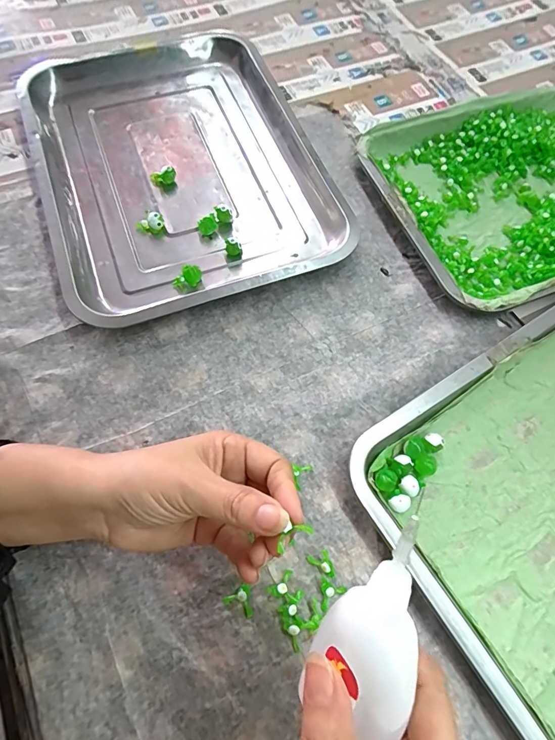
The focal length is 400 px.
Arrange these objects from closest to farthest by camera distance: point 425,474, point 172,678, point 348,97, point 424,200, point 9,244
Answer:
1. point 172,678
2. point 425,474
3. point 9,244
4. point 424,200
5. point 348,97

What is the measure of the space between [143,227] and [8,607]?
315mm

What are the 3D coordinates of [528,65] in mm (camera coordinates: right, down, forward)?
(328, -396, 525)

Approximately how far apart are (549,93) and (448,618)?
0.565 metres

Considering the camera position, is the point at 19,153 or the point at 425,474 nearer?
the point at 425,474

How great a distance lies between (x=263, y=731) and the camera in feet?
0.779

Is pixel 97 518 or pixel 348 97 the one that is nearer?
pixel 97 518

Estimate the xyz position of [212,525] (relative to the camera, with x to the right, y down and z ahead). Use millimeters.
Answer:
(-38, 91, 236)

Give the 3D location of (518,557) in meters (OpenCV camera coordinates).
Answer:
(0.170, 0.132, 0.284)

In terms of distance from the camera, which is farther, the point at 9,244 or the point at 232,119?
the point at 232,119

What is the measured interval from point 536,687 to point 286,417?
0.231 metres

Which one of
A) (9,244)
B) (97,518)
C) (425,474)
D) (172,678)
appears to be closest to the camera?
(97,518)

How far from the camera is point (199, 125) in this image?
1.421 ft

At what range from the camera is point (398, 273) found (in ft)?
1.250

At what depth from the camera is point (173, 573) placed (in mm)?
269

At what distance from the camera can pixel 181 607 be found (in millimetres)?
261

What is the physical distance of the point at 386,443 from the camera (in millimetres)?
299

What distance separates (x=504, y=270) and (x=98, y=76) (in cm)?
48.8

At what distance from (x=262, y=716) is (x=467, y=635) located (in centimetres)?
13.3

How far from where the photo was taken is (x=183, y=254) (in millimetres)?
376

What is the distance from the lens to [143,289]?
14.08 inches

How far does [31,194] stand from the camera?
0.393m

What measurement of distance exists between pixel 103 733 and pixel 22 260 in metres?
0.357
